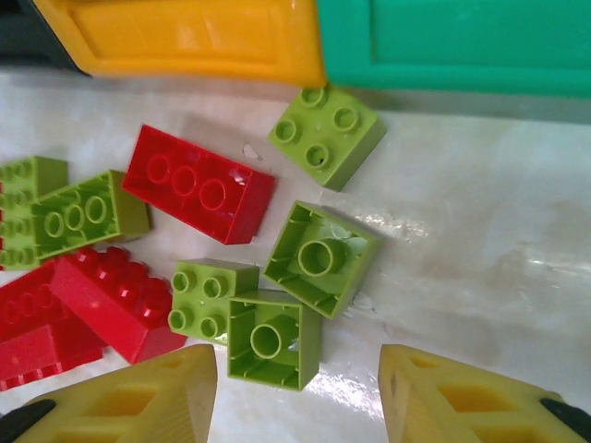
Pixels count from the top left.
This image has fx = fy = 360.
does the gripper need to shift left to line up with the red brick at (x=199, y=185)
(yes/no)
Yes.
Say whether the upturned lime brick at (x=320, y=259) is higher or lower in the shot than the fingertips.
In the shot, the upturned lime brick at (x=320, y=259) appears higher than the fingertips.
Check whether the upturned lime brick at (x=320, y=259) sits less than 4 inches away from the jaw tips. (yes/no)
Yes.
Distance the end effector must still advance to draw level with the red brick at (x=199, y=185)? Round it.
Looks like 3 inches.
